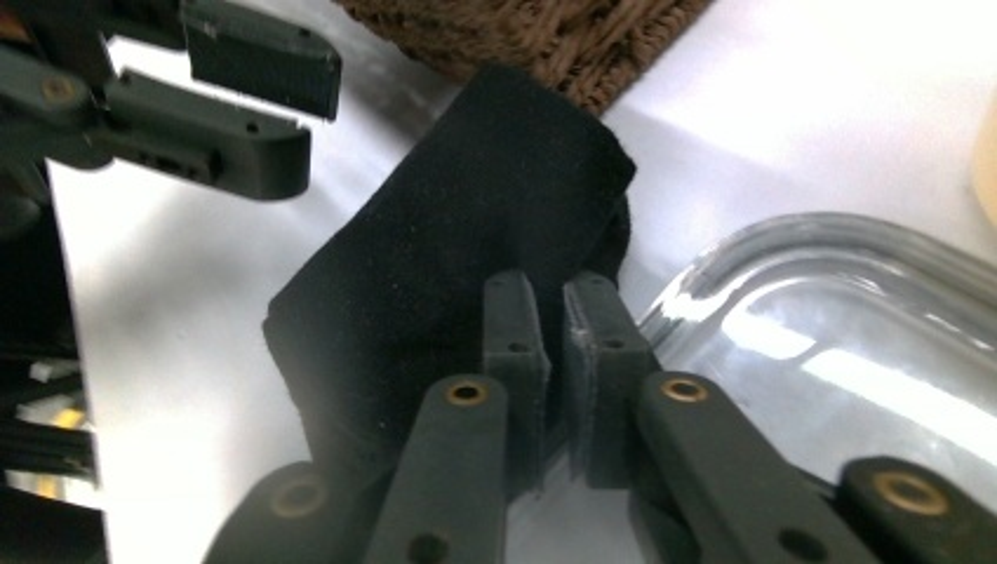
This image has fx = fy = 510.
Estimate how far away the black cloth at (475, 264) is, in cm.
9.7
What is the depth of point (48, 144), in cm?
10.7
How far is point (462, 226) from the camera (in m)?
0.099
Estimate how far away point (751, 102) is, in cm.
12.9
